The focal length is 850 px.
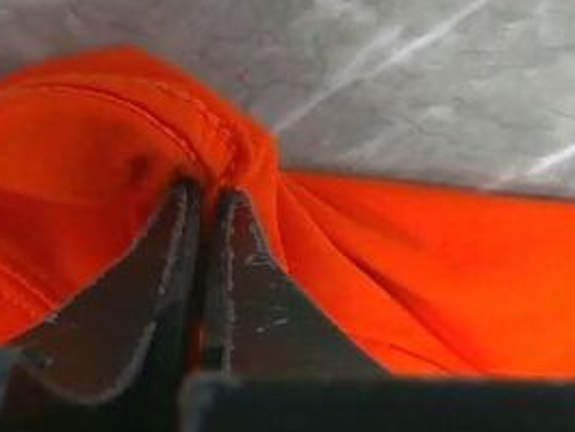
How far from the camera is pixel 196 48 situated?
159 mm

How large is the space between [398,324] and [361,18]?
75 mm

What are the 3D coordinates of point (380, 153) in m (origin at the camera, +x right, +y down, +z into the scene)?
(0.020, -0.014, 0.184)

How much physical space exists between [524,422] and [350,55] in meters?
0.141

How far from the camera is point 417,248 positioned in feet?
0.644

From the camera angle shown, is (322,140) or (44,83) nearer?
(44,83)

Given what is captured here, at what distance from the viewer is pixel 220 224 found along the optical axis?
0.125 m

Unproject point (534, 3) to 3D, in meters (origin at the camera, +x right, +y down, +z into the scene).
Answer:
(0.052, -0.044, 0.175)

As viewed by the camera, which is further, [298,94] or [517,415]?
[298,94]

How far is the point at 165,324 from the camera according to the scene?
8.8 cm

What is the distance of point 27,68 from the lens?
0.492 feet

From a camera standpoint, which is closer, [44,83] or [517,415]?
[517,415]

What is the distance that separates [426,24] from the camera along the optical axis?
0.560 feet

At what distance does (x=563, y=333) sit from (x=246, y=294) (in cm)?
15.0

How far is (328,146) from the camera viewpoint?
0.589 feet

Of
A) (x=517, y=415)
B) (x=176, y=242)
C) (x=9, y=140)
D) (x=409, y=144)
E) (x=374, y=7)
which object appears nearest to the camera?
(x=517, y=415)

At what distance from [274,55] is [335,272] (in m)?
0.051

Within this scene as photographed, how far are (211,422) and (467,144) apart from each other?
0.164m

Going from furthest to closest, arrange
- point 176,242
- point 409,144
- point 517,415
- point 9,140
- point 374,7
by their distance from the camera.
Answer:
point 409,144 → point 374,7 → point 9,140 → point 176,242 → point 517,415

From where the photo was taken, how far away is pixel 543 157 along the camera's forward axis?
0.653 feet

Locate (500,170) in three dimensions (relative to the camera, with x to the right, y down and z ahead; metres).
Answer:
(0.049, -0.011, 0.197)

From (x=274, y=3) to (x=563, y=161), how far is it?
84 mm

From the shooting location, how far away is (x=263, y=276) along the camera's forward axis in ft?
0.336
